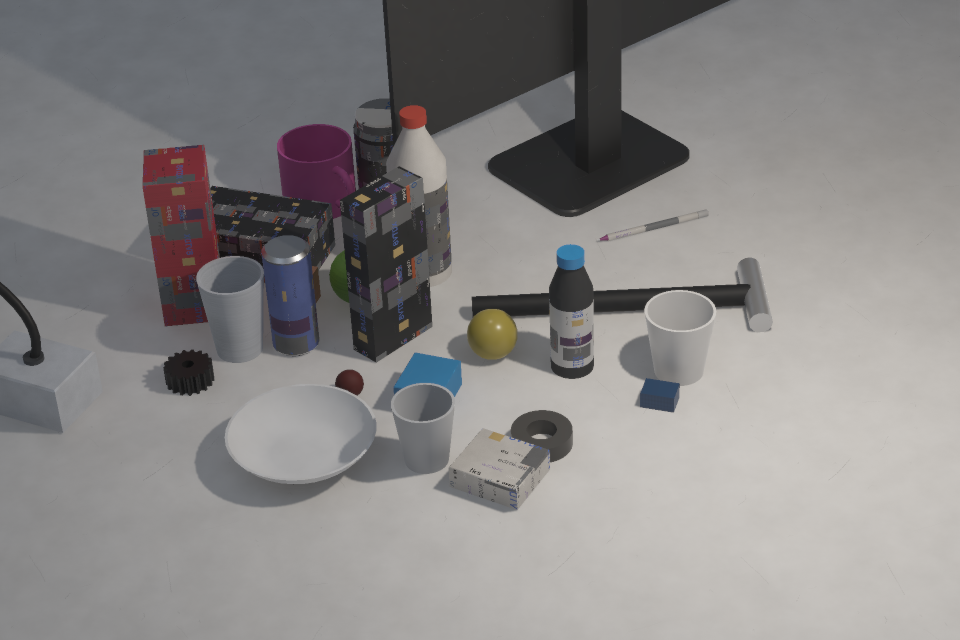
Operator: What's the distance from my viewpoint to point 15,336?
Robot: 2.29m.
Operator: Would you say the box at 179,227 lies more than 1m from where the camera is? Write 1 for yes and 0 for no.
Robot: 1
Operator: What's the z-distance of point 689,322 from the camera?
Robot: 2.28m.
